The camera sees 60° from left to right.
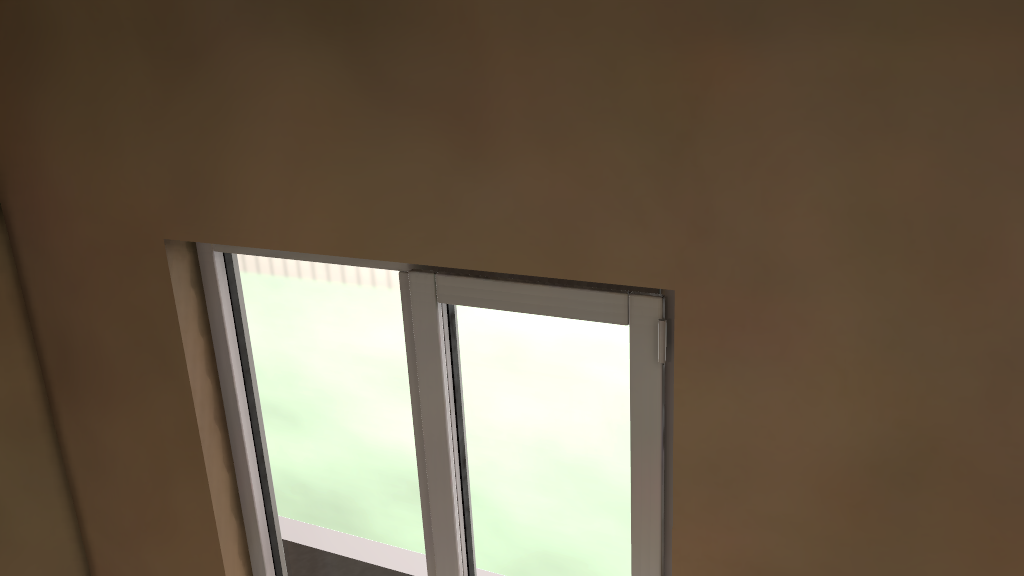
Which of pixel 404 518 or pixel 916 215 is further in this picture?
pixel 404 518

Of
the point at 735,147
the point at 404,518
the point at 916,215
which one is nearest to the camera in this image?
the point at 916,215

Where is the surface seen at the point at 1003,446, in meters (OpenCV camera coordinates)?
(0.717, 0.231, 1.283)

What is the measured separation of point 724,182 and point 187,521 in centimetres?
160.8

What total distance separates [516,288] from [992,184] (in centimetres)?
79.6

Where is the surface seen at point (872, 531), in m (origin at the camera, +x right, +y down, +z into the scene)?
(0.579, 0.391, 1.413)

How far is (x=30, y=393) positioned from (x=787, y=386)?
188.0 cm

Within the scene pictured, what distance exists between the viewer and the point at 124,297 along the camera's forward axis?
203.9cm

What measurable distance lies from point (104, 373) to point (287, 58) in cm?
101.6

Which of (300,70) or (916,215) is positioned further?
(300,70)

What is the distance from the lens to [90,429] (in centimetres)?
225.9

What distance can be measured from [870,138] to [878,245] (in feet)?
0.511

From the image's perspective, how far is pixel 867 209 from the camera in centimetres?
126.3

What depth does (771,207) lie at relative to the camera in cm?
132.2

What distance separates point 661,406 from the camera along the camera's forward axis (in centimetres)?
158.4

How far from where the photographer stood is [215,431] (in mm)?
2121

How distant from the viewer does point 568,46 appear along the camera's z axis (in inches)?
54.43

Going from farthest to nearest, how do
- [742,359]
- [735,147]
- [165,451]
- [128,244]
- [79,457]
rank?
[79,457] → [165,451] → [128,244] → [742,359] → [735,147]

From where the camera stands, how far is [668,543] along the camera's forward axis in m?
1.694

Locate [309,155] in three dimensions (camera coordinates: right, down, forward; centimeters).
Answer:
(-38.5, -25.2, 167.4)

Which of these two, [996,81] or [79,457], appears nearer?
[996,81]

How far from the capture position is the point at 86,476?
7.655 ft

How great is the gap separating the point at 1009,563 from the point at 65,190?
6.581 feet
